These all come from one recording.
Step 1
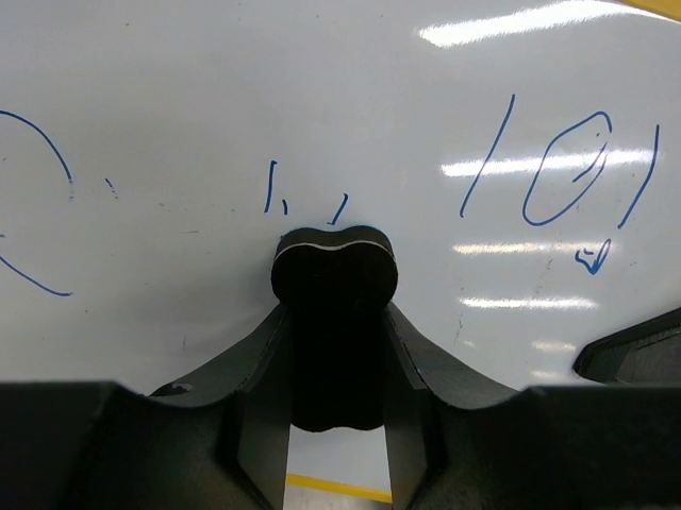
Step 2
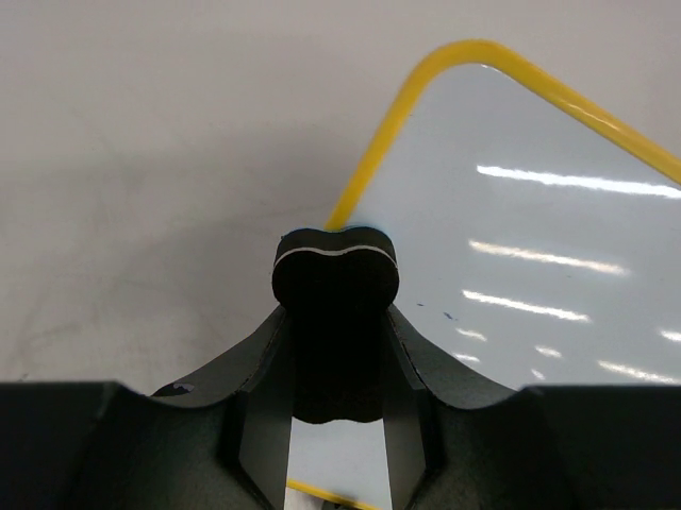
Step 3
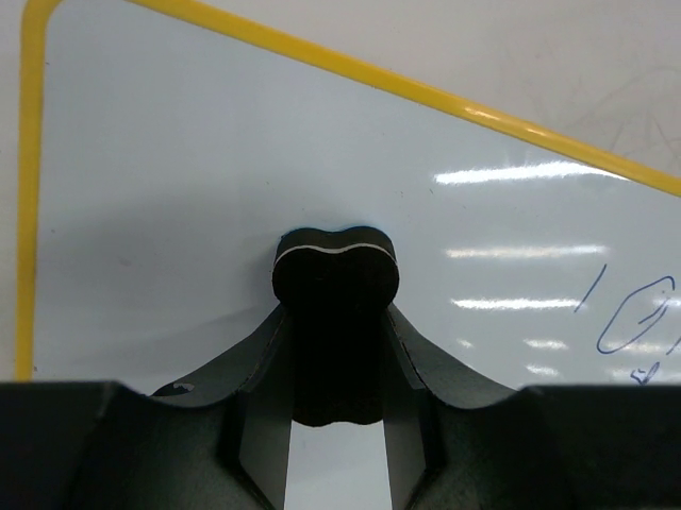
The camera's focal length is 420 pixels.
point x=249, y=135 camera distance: 129 mm
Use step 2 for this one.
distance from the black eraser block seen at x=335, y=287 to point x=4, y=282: 184 mm
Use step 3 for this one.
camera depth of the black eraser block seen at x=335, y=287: 128 mm
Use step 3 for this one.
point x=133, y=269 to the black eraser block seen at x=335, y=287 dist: 70 mm
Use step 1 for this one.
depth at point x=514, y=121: 133 mm
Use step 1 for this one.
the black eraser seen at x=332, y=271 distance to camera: 132 mm
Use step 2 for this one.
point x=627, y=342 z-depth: 166 mm
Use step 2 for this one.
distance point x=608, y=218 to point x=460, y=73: 76 mm
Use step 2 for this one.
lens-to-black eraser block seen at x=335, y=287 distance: 129 mm
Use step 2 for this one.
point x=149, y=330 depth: 224 mm
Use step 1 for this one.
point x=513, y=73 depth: 128 mm
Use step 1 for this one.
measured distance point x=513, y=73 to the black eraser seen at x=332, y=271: 83 mm
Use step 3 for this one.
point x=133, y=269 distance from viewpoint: 141 mm
